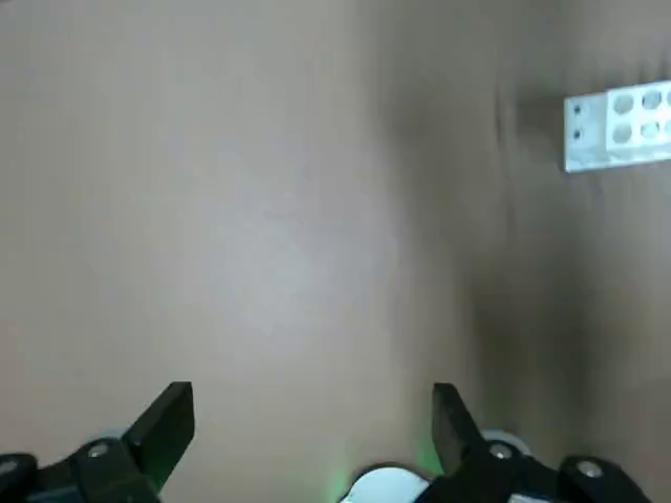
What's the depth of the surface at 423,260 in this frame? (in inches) 24.7 in
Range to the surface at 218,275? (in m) 0.633 m
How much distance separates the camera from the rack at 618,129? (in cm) 49.1 cm
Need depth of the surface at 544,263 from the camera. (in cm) 62.9 cm
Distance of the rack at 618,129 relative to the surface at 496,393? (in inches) 17.4 in
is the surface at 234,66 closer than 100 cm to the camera yes
